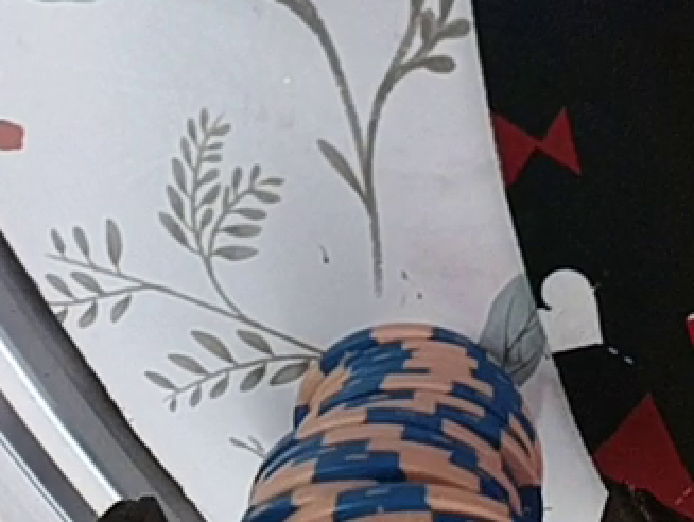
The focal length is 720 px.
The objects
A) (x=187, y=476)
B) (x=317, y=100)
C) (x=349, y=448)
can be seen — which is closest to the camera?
(x=349, y=448)

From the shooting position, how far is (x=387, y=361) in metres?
0.112

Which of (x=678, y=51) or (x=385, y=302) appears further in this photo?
(x=385, y=302)

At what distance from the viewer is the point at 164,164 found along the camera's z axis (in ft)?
0.381

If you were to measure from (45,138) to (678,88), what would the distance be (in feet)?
0.343

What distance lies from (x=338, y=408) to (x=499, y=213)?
0.130ft

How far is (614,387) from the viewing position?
4.62 inches

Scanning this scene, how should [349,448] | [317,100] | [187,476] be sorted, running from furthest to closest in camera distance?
[187,476] > [317,100] > [349,448]

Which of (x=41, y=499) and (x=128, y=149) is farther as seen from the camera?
(x=41, y=499)

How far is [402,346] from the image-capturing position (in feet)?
0.377

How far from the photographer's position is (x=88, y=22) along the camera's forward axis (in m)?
0.110

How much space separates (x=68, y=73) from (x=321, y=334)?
2.42 inches

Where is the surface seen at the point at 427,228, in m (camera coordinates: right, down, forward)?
(0.013, -0.005, 0.114)

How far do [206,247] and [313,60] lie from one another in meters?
0.036

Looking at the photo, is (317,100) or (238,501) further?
(238,501)

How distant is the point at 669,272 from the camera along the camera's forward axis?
109 millimetres

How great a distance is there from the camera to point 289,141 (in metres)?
0.112

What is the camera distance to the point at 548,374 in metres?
0.121

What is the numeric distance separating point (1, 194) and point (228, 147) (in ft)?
0.151

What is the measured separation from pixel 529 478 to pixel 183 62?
0.082m

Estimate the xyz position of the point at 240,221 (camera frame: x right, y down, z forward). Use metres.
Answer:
(-0.017, -0.006, 0.118)

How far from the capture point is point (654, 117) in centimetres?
10.1

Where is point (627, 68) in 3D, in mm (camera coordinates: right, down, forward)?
(42, -28, 100)
